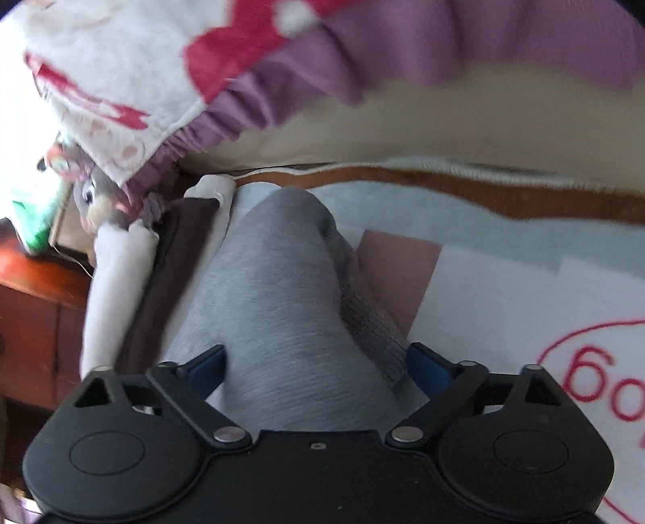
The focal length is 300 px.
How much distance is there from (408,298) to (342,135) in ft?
0.399

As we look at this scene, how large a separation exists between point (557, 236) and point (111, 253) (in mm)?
471

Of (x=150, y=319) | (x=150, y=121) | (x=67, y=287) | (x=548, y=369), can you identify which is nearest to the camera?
(x=548, y=369)

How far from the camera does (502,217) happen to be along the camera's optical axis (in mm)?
141

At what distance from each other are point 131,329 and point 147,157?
310mm

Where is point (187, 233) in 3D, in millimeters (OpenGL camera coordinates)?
(-177, 56, -378)

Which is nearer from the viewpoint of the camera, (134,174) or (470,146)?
(470,146)

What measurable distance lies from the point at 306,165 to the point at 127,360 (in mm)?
361

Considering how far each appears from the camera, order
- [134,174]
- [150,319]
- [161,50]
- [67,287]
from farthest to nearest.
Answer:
[67,287] > [134,174] > [150,319] > [161,50]

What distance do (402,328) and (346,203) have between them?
11.6cm

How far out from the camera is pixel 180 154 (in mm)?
431

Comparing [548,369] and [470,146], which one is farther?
[470,146]

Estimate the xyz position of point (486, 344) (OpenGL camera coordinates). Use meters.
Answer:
(0.085, -0.035, -0.132)

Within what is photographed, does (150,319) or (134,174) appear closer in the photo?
(150,319)

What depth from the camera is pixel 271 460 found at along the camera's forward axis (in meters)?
0.051

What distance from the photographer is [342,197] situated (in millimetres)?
245

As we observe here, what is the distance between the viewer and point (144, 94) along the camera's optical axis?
213 millimetres

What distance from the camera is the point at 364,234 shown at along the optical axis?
0.709ft

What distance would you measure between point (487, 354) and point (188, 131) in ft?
1.123

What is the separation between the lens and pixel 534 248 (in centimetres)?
12.4

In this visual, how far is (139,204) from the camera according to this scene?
501mm

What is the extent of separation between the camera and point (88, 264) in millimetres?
706

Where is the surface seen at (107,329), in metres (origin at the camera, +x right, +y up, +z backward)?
(-0.303, -0.080, -0.350)
